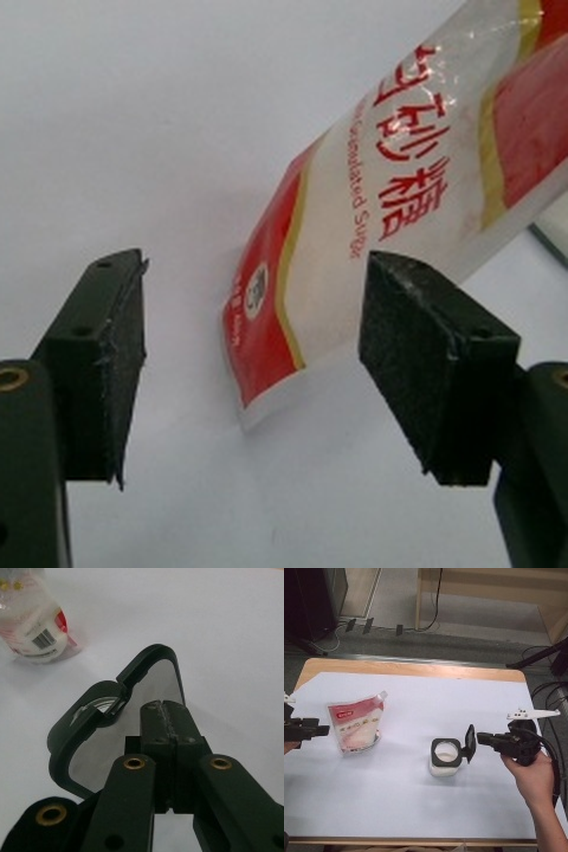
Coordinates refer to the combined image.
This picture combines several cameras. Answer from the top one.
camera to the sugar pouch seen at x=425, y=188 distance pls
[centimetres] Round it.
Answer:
14 centimetres
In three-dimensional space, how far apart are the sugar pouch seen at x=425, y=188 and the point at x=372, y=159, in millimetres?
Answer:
25 millimetres
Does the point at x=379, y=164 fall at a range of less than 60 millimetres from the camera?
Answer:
Nope
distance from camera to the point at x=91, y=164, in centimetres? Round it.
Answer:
23 centimetres
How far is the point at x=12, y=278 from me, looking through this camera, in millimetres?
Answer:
191 millimetres
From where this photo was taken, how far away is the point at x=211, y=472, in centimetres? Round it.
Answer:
19 centimetres
